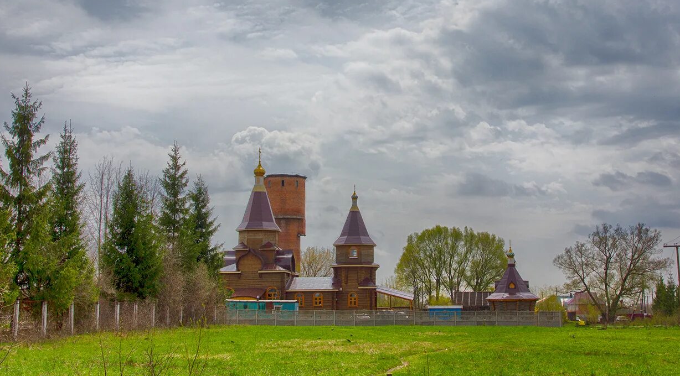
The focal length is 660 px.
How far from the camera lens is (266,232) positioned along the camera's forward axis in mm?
62240

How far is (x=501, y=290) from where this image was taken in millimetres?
56873

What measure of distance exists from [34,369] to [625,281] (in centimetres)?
5304

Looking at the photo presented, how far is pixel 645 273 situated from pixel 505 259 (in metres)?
17.7

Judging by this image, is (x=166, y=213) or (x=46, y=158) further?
(x=166, y=213)

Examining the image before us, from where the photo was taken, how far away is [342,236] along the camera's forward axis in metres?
61.1

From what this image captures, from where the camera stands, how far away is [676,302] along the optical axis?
236 feet

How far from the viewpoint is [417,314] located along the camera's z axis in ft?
161

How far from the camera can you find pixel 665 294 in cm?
7272

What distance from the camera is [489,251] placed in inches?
2847

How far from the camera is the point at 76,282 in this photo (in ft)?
88.7

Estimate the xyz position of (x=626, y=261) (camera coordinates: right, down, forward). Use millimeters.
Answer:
(25111, 6497, 57201)

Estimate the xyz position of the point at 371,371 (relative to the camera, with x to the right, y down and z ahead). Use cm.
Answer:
(87, 502, 1789)

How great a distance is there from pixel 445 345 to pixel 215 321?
19990 mm

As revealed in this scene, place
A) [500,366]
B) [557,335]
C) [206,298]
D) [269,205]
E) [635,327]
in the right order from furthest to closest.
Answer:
[269,205] → [635,327] → [206,298] → [557,335] → [500,366]

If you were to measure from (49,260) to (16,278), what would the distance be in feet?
4.57

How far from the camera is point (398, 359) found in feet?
68.8

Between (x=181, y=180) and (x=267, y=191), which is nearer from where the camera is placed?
(x=181, y=180)

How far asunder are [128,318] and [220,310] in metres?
13.2

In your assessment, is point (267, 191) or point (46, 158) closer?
point (46, 158)

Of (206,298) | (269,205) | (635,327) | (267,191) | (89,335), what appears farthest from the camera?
(267,191)

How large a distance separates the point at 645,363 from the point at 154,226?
2648 cm

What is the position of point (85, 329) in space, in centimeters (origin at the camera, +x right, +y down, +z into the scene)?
(-1101, 613, 2852)
